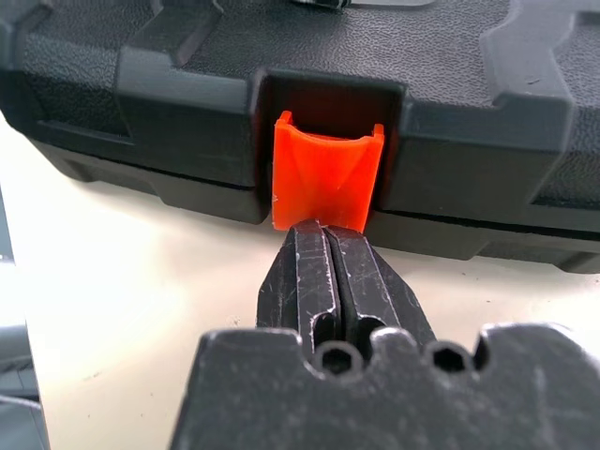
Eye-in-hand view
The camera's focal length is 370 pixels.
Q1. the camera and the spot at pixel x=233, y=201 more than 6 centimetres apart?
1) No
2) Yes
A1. 2

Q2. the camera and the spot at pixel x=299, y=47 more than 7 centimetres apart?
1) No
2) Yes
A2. 2

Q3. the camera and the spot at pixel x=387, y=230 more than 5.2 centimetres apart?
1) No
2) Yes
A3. 2

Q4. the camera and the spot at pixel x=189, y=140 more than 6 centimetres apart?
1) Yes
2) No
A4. 1

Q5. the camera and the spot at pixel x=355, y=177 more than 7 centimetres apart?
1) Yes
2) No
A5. 1

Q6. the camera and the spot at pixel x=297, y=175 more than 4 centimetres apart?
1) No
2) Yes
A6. 2

